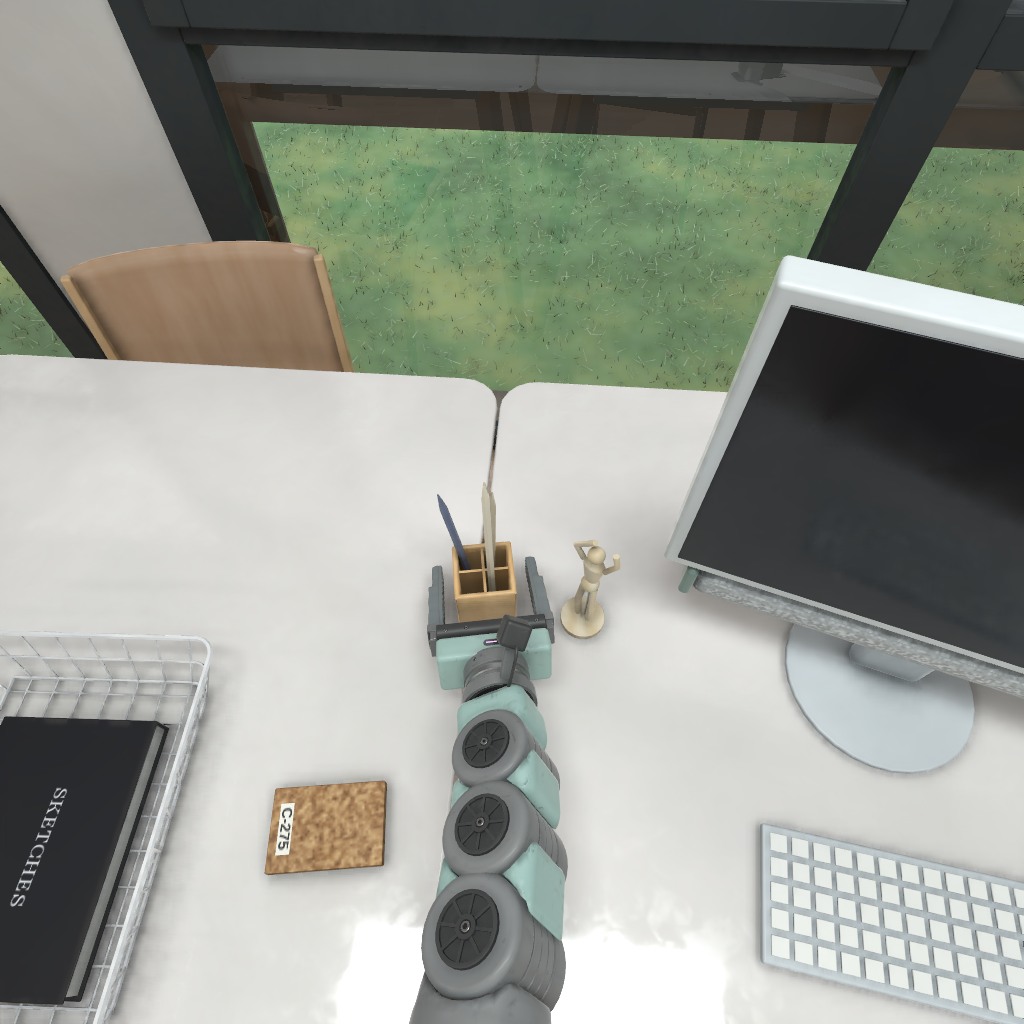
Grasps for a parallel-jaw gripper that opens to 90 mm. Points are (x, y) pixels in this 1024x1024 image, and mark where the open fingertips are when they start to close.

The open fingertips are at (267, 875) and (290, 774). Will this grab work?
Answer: No

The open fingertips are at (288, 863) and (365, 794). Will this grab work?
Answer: No

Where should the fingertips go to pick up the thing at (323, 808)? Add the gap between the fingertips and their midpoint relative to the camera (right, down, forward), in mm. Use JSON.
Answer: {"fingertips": [[323, 881], [332, 779]], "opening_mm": 90, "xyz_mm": [-181, 311, 615]}

